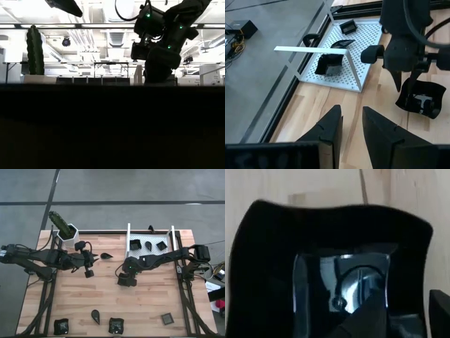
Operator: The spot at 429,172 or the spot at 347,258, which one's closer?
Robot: The spot at 347,258.
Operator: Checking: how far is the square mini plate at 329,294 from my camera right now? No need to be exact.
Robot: 5 inches.
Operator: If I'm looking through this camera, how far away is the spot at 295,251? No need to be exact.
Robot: 5 inches.
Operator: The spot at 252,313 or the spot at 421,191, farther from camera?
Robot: The spot at 421,191.
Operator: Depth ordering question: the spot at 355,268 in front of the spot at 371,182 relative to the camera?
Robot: Yep.
